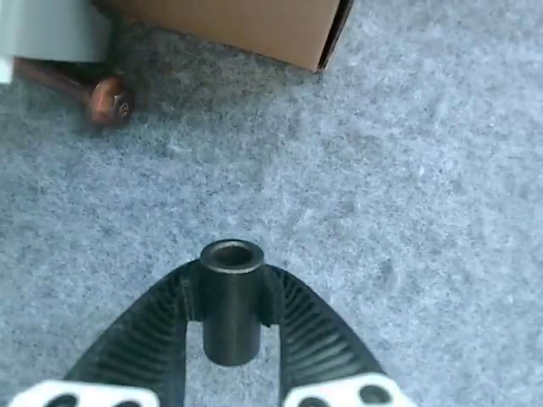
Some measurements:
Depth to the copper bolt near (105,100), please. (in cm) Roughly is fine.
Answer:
16
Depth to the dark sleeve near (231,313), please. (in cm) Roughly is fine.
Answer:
11
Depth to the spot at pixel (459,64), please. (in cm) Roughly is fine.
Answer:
17
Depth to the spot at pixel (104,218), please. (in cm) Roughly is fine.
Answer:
16
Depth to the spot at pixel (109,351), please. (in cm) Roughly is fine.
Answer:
8
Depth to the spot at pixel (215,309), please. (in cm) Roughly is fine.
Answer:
11
